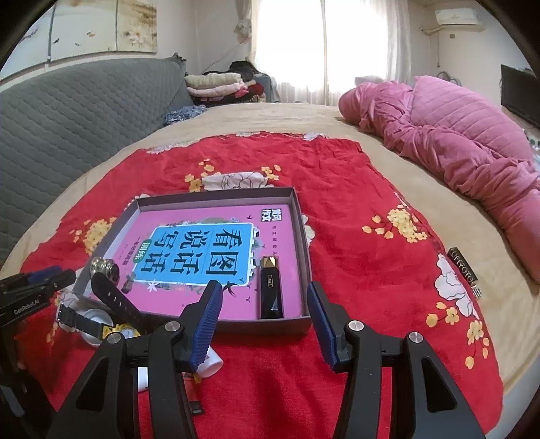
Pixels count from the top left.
- How far off is the spot at <103, 268> from whoever took this picture in cm?
= 21.0
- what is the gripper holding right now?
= nothing
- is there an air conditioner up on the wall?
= yes, there's a white one high on the wall at the right.
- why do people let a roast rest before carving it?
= resting helps the meat hold on to its juices when it's cut.
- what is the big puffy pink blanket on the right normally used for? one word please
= warmth
- Give me the range from the camera to the spot at <211, 361>. Answer in cm.
= 15.3
- Depth reading at the spot at pixel <212, 149> in cm?
= 59.4
